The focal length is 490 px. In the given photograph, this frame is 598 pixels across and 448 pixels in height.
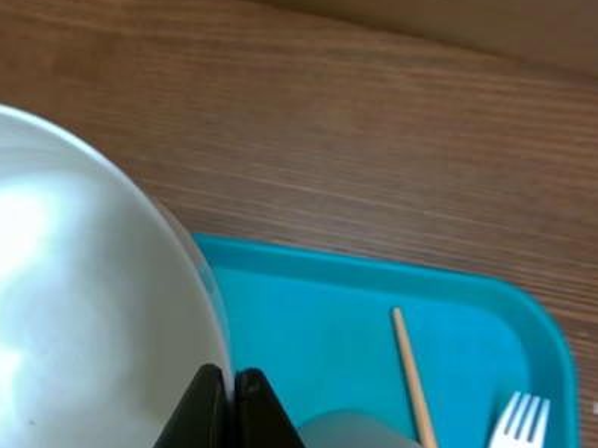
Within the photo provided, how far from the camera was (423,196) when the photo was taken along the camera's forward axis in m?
0.303

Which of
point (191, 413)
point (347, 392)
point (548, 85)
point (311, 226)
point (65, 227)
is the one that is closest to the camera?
point (191, 413)

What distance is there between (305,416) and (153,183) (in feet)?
0.492

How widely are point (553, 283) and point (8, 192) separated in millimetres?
291

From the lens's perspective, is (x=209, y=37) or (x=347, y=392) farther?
(x=209, y=37)

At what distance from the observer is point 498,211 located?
31.0 centimetres

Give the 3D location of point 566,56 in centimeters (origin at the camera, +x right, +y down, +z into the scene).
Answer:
(16.6, -10.5, 32.9)

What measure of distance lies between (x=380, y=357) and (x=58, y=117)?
227mm

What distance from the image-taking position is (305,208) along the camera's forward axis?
0.287 meters

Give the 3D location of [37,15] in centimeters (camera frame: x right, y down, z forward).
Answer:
(-16.3, -13.1, 28.5)

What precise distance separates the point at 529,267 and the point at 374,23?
0.175 meters

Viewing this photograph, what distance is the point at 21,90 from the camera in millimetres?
272

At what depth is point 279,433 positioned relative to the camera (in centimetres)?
6.7

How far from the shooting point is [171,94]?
0.289 meters

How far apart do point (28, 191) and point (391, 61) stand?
26.0cm

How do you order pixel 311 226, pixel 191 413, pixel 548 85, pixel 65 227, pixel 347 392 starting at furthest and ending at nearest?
pixel 548 85, pixel 311 226, pixel 347 392, pixel 65 227, pixel 191 413

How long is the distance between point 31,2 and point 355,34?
0.682 feet

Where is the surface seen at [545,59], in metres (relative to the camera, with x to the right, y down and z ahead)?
(0.155, -0.104, 0.332)

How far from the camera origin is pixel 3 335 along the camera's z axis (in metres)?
0.124

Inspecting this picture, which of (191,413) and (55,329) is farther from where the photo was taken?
(55,329)

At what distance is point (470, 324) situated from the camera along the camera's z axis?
282 mm

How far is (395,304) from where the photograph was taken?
0.277 meters
